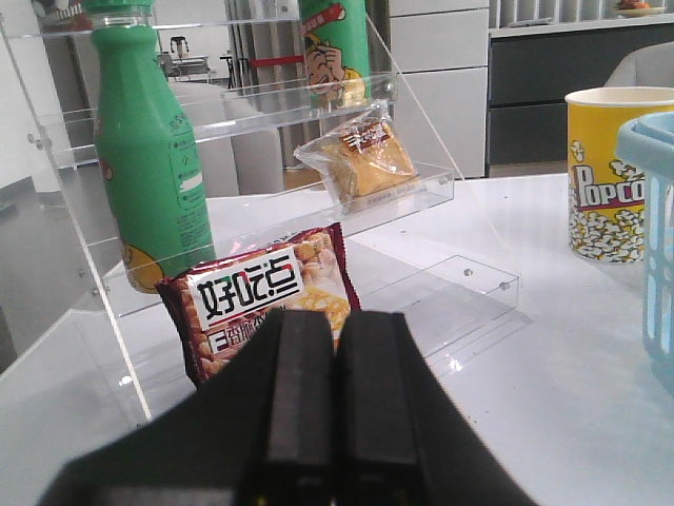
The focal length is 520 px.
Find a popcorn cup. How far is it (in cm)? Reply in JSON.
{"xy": [611, 173], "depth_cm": 53.8}
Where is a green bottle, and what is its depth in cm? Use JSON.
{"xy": [146, 158], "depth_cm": 34.2}
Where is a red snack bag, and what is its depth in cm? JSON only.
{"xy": [262, 295], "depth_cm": 36.1}
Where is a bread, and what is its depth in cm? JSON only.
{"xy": [362, 158], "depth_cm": 46.5}
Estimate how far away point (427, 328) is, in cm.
48.8
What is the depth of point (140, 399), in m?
0.322
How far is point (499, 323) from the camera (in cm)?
48.7
